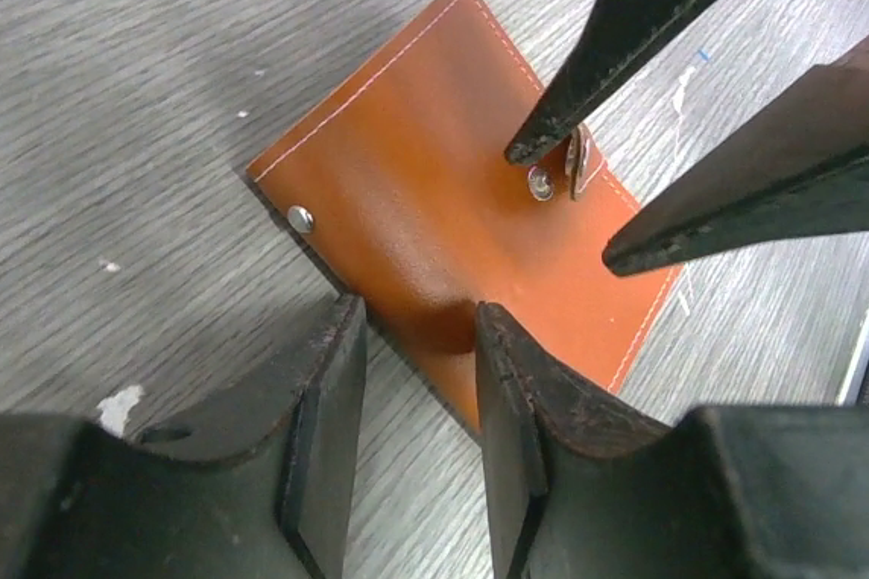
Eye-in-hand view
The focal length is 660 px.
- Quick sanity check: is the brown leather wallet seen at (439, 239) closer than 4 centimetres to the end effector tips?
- yes
